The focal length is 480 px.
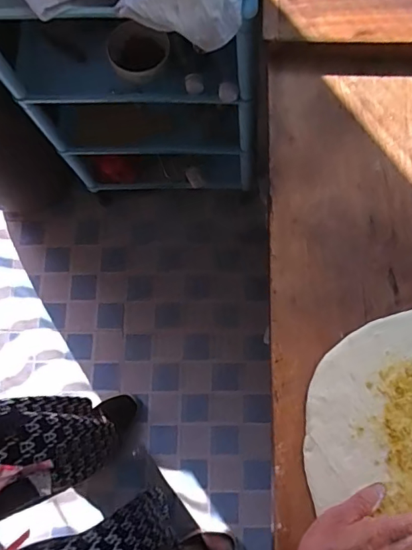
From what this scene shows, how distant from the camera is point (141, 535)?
0.813 meters

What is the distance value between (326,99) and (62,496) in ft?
3.446

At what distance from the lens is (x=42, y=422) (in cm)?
72.7

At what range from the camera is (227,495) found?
1.134m

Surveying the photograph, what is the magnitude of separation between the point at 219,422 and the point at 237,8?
0.885 metres

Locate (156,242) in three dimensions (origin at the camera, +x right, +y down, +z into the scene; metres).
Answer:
(-0.127, -0.084, 1.263)

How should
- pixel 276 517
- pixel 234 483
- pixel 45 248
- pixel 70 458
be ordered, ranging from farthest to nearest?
pixel 45 248 → pixel 234 483 → pixel 70 458 → pixel 276 517

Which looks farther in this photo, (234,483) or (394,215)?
(234,483)

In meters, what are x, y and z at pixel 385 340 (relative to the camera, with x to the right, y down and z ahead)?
(0.193, 0.070, 0.510)

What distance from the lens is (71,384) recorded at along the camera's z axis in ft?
3.976

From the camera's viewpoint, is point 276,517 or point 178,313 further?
point 178,313

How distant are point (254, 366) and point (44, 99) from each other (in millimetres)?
729

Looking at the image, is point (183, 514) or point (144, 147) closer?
point (144, 147)

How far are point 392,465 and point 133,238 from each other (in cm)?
91.7

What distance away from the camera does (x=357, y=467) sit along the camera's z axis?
483mm

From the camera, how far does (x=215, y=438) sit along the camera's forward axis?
1162 millimetres

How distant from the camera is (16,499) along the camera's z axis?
58.1 cm

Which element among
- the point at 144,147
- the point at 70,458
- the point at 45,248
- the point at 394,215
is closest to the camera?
the point at 394,215

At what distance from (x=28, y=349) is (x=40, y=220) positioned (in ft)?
1.107

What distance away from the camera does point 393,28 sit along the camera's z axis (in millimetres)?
573

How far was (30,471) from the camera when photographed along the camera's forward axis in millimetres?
475

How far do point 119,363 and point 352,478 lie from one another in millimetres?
821

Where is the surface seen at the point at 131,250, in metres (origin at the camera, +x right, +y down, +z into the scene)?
(-0.189, -0.063, 1.258)
